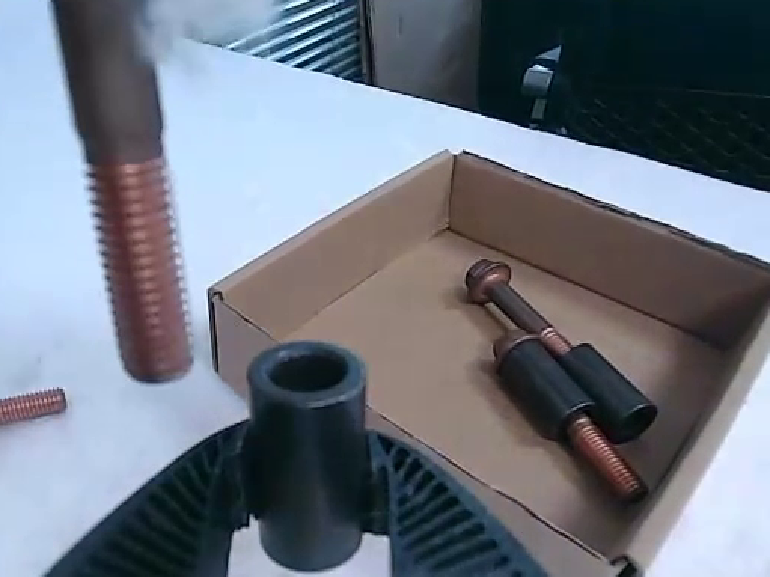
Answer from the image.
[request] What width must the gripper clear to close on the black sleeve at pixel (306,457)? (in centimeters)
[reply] 2.2 cm.
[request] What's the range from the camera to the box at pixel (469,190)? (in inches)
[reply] 12.7 in.
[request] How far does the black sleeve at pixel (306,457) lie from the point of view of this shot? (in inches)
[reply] 4.5 in.
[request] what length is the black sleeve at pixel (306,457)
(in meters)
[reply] 0.043 m.
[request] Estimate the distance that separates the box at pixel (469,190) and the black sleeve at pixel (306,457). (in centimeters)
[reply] 23.8 cm.
